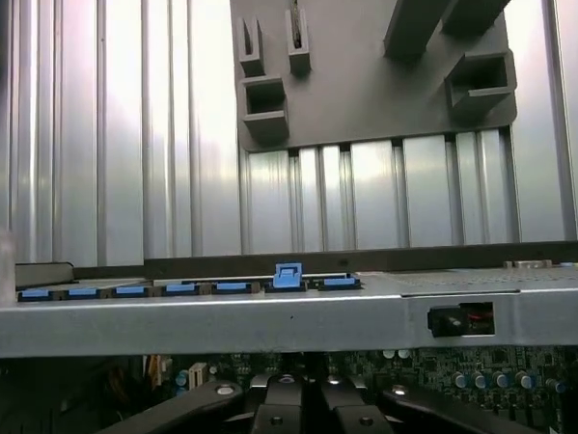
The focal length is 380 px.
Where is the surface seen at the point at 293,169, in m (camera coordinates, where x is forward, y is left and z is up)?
(0.298, -0.004, 0.037)

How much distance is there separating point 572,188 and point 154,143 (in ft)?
1.050

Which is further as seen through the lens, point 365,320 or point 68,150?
point 68,150

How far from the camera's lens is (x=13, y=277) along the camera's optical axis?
0.171 m

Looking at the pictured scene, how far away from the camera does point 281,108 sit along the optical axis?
0.285 metres

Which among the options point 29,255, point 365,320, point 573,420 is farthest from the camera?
point 29,255

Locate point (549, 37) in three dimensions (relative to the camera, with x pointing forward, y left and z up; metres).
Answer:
(0.293, -0.198, 0.137)

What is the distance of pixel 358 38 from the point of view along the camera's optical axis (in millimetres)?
300

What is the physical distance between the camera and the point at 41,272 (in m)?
0.262

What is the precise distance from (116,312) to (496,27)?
325mm

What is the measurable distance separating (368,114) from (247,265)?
0.147 metres

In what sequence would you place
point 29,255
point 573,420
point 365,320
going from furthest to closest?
point 29,255 → point 573,420 → point 365,320

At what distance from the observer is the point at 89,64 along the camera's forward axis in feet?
1.052

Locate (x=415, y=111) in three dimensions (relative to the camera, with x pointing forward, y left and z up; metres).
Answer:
(0.291, -0.096, 0.080)

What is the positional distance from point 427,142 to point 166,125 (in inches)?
8.17

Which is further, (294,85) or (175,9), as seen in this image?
(175,9)

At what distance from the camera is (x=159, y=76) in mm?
314

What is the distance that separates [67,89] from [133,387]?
0.826 feet

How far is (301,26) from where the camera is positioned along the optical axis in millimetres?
280

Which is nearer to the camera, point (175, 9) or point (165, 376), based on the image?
point (165, 376)

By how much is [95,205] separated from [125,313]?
215 mm

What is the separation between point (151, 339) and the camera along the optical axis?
0.123m

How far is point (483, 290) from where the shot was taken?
0.394ft
